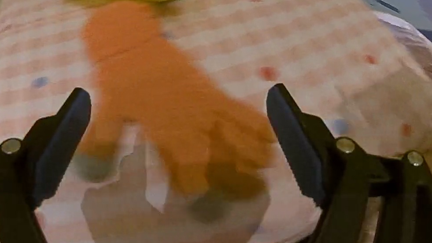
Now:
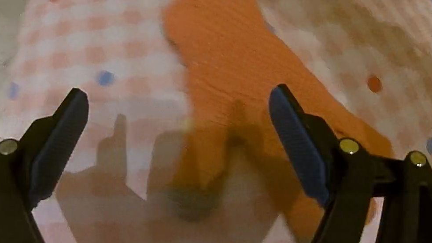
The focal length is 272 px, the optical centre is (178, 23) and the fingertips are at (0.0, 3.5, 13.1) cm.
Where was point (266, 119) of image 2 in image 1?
[151, 104]
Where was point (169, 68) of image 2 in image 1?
[85, 71]
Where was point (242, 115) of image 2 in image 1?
[132, 102]
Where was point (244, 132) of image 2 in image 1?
[134, 115]
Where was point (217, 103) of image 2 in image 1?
[114, 94]
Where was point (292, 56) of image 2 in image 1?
[179, 54]
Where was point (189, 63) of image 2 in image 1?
[99, 66]
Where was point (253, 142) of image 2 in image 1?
[142, 122]
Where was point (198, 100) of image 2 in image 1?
[101, 92]
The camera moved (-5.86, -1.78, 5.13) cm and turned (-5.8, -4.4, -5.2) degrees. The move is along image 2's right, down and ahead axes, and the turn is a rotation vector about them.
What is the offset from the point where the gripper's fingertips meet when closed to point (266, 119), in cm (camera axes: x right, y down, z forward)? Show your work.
Same point in image 1: (151, 104)
Lens distortion: too large to triangulate
Depth ≈ 14.4 cm
Right of the camera ≈ 5.1 cm
Down from the camera ≈ 5.6 cm
From the fingertips = (right, down, depth) - fingertips = (5.1, 5.6, 14.4) - (0.0, 3.5, 13.1) = (5.1, 2.1, 1.3) cm
Between the fingers? no
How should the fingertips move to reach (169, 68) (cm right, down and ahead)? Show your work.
Same point in image 1: (85, 71)
Lens distortion: too large to triangulate
Depth ≈ 17.8 cm
Right of the camera = (x - centre x) · depth / focal length = (169 - 178) · 17.8 / 272 = -0.6 cm
Down from the camera = (y - centre y) · depth / focal length = (68 - 23) · 17.8 / 272 = 2.9 cm
From the fingertips = (right, down, depth) - fingertips = (-0.6, 2.9, 17.8) - (0.0, 3.5, 13.1) = (-0.6, -0.6, 4.7) cm
Between the fingers? no
